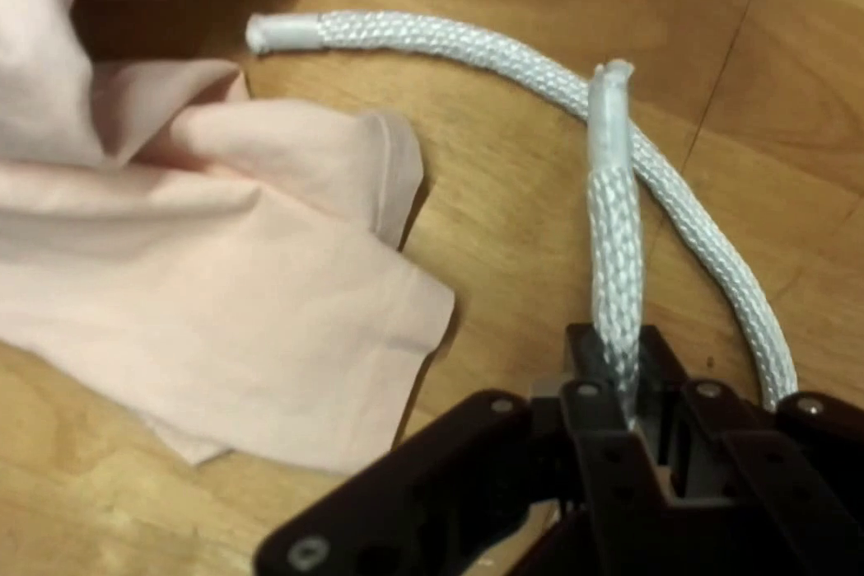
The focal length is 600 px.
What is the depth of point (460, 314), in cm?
24.5
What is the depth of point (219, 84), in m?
0.23
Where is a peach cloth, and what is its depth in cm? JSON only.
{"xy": [264, 270], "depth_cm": 21.1}
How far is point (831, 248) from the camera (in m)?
0.26
